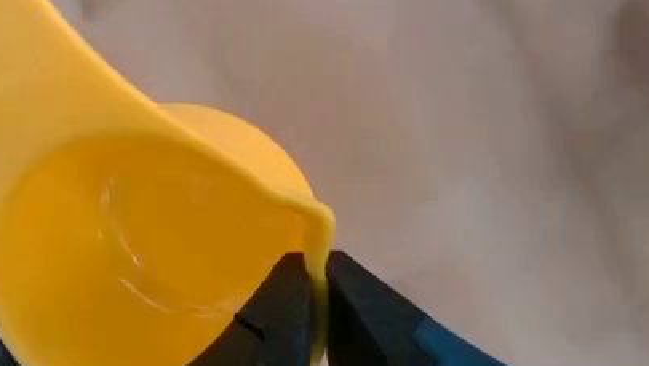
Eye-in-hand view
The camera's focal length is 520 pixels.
> Estimate, in the real 3D scene, the distance from the surface at (430, 232) to the surface at (90, 125).
(1) 0.219 m (2) 0.121 m
(2)
> Please report the distance between the lens and the surface at (331, 342).
(1) 0.089 m (2) 0.147 m
(1)
> If I'm looking through this camera, how far away is the surface at (90, 125)?
(1) 0.184 m (2) 0.043 m (3) 0.021 m (4) 0.089 m
(4)
> Let me know the depth of the surface at (430, 232).
(1) 0.361 m (2) 0.730 m (3) 1.477 m (4) 0.179 m
(4)
